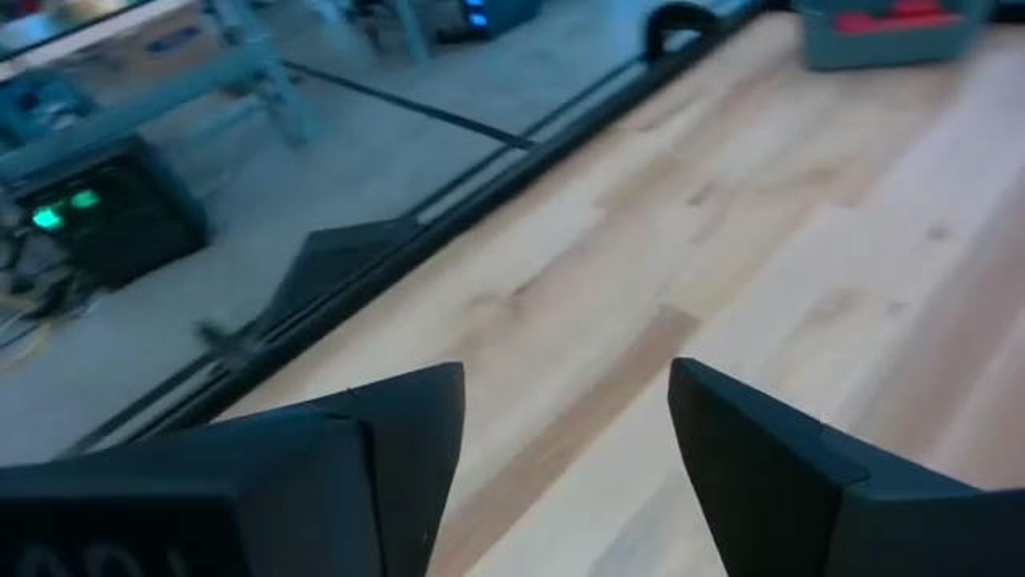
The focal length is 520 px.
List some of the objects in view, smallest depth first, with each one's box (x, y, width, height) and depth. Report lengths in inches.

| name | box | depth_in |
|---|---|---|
| teal plastic box | [794, 0, 199, 71] | 19.7 |
| black electronic device | [11, 136, 199, 152] | 85.9 |
| cardboard box | [123, 3, 100, 76] | 94.9 |
| blue metal frame | [0, 0, 316, 184] | 97.7 |

